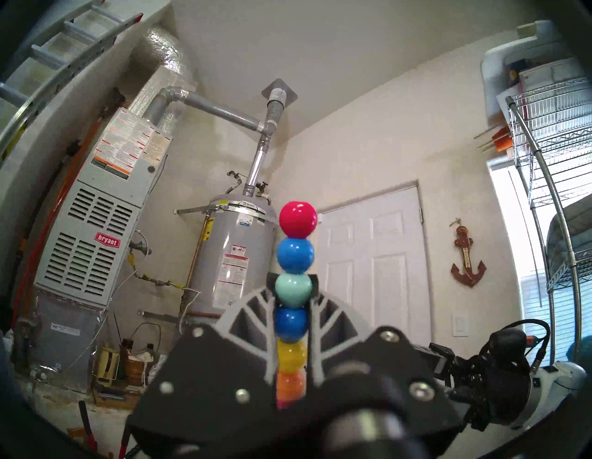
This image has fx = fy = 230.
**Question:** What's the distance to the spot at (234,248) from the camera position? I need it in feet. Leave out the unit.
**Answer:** 5.4

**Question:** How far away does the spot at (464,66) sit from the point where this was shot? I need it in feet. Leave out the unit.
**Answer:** 4.6

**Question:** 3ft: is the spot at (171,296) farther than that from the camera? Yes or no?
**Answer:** yes

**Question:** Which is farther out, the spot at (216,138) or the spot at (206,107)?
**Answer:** spot at (216,138)

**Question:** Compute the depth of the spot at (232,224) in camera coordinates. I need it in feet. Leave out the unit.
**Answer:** 5.6

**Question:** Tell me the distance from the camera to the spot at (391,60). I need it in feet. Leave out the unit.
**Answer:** 5.7

